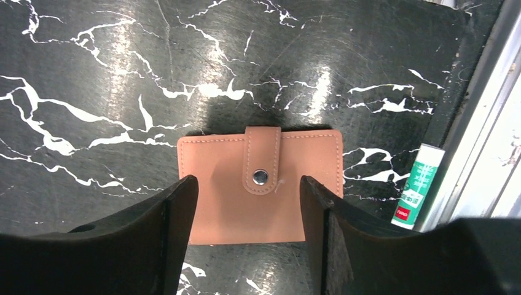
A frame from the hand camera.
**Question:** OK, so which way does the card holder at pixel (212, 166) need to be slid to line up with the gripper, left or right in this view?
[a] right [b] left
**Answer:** a

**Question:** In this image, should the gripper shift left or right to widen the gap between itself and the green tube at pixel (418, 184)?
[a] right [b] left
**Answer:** b

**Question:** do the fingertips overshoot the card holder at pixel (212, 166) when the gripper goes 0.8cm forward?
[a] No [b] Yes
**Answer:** a

